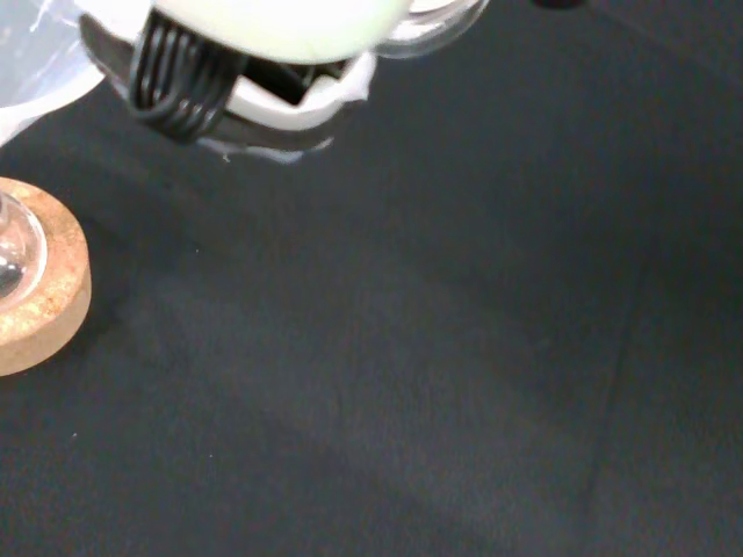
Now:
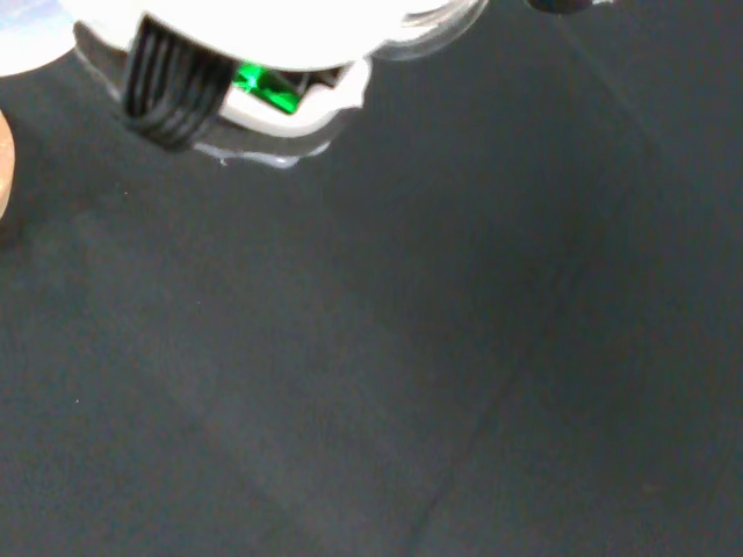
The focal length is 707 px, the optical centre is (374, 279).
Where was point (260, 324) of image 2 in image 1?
[360, 337]
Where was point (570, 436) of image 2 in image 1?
[713, 367]
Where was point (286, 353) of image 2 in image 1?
[394, 358]
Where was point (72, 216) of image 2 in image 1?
[154, 285]
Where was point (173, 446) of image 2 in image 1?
[314, 475]
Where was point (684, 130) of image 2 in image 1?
[714, 44]
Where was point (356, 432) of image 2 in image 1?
[490, 417]
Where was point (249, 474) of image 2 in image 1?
[396, 484]
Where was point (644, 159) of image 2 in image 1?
[685, 81]
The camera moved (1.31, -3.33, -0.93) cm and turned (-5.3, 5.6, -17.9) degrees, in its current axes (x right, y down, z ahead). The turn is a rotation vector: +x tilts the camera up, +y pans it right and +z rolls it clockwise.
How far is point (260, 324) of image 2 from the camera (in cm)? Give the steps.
Match in image 1: (360, 337)
Lens distortion: small
Without the rotation = (360, 337) rotated by (5.3, -5.6, 17.9) degrees = (285, 255)
Parallax in y = 255 - 324 = -69 px
Pixels from centre = 255 - 279 = -24 px
Depth = (focal length * move down - pixels from centre * move ahead) / parallax = (707 * (-3.33) - (-24) * (-0.93)) / (-69) = (-2354.31 - 22.32) / (-69) = -2376.63 / (-69) = 34.4 cm
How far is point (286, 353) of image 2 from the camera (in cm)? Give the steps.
Match in image 1: (394, 358)
Lens distortion: small
Without the rotation = (394, 358) rotated by (5.3, -5.6, 17.9) degrees = (311, 285)
Parallax in y = 285 - 353 = -68 px
Pixels from centre = 285 - 279 = 6 px
Depth = (focal length * move down - pixels from centre * move ahead) / parallax = (707 * (-3.33) - 6 * (-0.93)) / (-68) = (-2354.31 - (-5.58)) / (-68) = -2348.73 / (-68) = 34.5 cm
